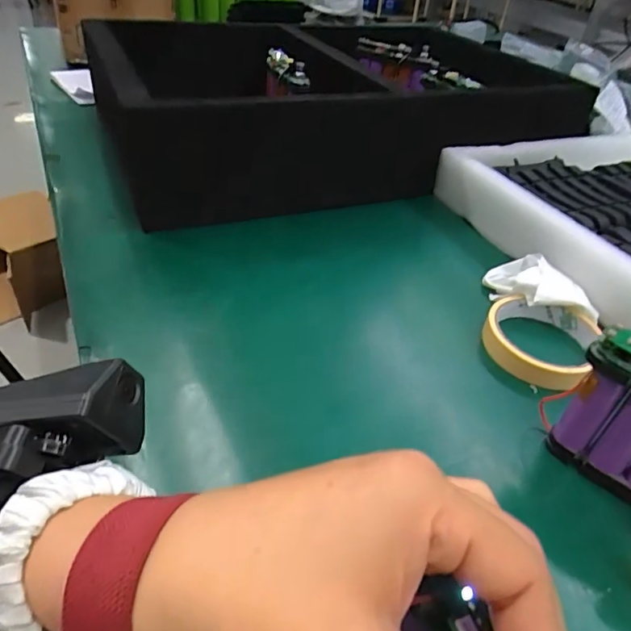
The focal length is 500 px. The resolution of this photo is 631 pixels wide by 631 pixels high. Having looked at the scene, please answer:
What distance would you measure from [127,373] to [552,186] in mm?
497

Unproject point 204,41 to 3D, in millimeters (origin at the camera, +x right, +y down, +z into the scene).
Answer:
(-159, -394, 712)

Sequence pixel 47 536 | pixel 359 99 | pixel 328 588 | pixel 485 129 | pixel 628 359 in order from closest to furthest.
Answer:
pixel 328 588 < pixel 47 536 < pixel 628 359 < pixel 359 99 < pixel 485 129

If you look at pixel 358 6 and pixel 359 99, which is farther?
pixel 358 6

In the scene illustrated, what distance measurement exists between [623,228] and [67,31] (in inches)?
34.53

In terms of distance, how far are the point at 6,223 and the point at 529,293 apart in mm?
1339

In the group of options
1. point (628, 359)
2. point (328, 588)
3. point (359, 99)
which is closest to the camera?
point (328, 588)

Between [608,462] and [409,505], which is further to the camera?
[608,462]

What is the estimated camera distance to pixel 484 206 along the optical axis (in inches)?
20.68

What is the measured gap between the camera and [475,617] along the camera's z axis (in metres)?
0.150

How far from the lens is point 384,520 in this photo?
0.411ft

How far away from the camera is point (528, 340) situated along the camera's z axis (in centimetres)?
41.9

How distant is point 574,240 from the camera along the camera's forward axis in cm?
41.4

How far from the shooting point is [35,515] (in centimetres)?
14.2

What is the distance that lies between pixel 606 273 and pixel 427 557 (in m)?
0.352

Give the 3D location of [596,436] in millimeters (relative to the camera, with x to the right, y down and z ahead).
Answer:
(165, 71, 291)

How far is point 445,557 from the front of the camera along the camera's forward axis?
130mm

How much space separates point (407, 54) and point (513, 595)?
29.93 inches

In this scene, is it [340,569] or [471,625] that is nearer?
[340,569]

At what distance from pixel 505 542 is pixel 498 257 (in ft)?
1.333

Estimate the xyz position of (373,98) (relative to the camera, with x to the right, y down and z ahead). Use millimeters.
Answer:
(58, -217, 494)

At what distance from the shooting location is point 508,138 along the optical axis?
0.586 metres

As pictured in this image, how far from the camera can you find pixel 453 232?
52.0 cm
